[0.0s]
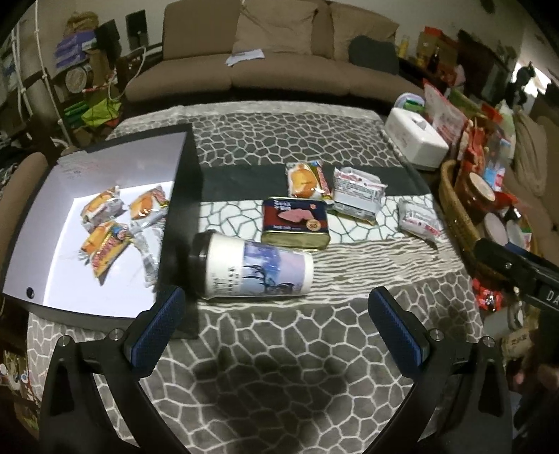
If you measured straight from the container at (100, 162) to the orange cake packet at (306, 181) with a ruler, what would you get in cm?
38.1
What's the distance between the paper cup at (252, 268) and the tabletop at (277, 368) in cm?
12.6
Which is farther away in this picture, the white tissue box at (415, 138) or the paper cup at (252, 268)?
white tissue box
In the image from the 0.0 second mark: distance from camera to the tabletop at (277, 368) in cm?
21.7
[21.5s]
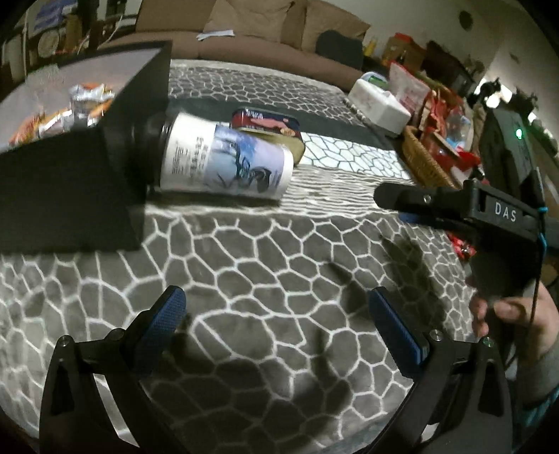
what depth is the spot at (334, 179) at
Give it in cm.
29.6
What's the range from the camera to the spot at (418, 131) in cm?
46.1
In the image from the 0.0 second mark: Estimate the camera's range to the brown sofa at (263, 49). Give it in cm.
107.1
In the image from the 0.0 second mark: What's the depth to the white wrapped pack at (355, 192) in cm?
32.4
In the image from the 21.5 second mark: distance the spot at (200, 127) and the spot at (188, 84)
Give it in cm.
32.7
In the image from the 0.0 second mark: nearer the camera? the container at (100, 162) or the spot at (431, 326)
spot at (431, 326)
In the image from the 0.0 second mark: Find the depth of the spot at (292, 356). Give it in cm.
22.7
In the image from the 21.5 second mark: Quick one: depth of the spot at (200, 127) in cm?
16.3
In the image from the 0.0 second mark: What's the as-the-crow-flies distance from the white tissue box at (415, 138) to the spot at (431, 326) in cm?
40.2
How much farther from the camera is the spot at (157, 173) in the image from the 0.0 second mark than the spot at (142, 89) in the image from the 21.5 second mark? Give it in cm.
22.2
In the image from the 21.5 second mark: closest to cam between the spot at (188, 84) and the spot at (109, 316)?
spot at (109, 316)
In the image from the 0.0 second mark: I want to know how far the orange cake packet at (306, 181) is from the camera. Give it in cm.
34.9
